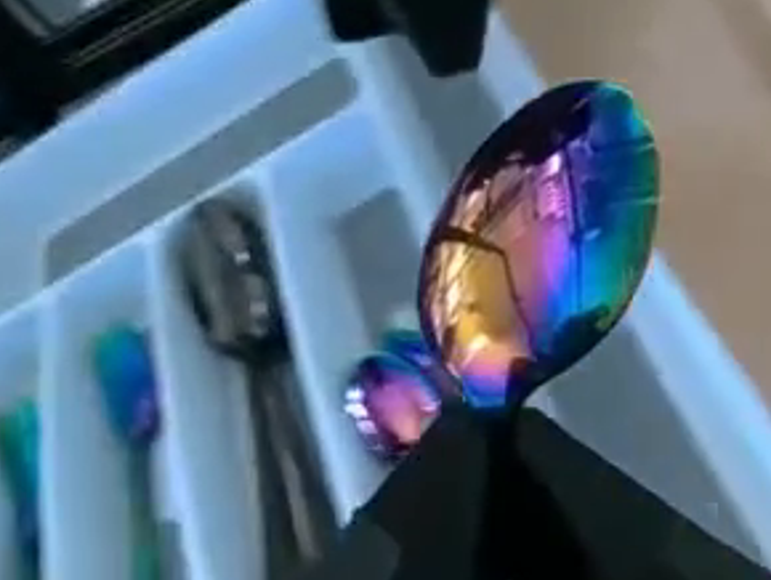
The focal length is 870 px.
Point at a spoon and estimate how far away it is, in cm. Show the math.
Pixel: (543, 243)
Edges: (434, 350), (650, 133)
Apparent size = sqrt((650 - 434)^2 + (350 - 133)^2) = 306 px
Real size ≈ 3.7 cm
Distance = focal length * real size / apparent size = 870 * 3.7 / 306 = 10.5 cm
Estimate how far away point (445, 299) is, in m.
0.104
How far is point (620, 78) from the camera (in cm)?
37.4
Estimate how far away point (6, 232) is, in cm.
44.5
